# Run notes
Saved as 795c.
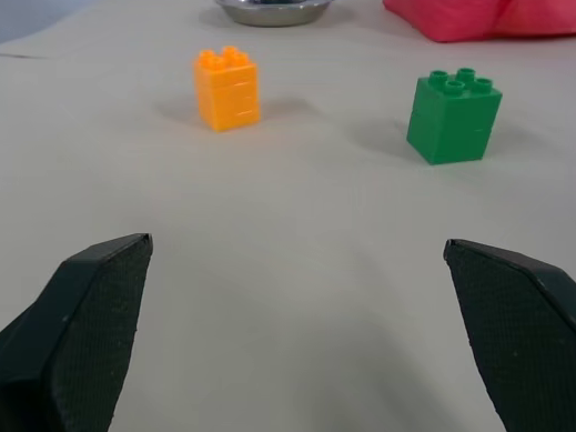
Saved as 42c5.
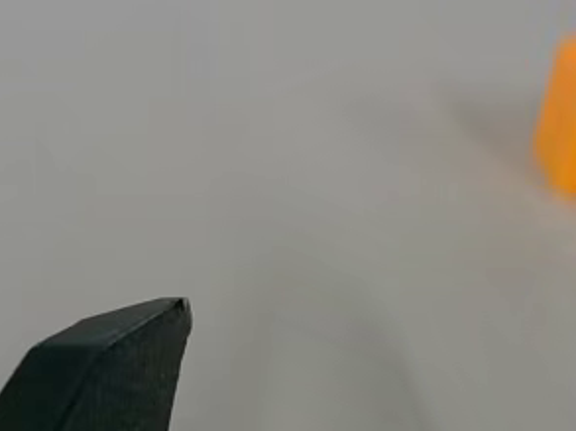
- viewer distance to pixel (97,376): 76 mm.
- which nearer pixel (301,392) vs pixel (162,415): Pixel (162,415).
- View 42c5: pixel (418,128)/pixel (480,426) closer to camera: Pixel (480,426).
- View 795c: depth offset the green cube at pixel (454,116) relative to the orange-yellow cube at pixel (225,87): -40 mm.
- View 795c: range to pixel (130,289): 86 mm.
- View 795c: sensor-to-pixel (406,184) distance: 224 mm.
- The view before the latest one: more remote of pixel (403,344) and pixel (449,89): Pixel (449,89).
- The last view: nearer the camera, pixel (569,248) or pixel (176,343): Pixel (176,343).
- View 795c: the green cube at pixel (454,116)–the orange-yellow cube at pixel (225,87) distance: 132 mm.
